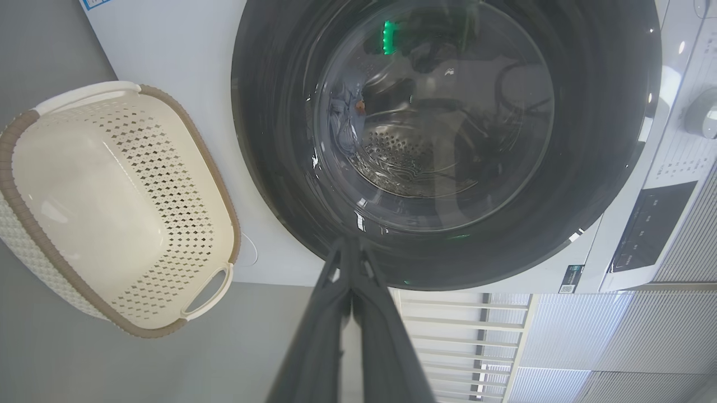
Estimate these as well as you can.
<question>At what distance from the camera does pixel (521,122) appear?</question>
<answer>0.311m</answer>
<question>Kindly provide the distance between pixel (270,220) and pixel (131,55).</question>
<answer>0.306m</answer>
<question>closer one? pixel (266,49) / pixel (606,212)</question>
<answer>pixel (266,49)</answer>
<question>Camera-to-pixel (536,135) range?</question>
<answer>0.310m</answer>
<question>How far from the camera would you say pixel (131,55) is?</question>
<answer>0.359m</answer>
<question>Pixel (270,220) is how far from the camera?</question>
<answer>0.466m</answer>
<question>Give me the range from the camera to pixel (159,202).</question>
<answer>0.448m</answer>
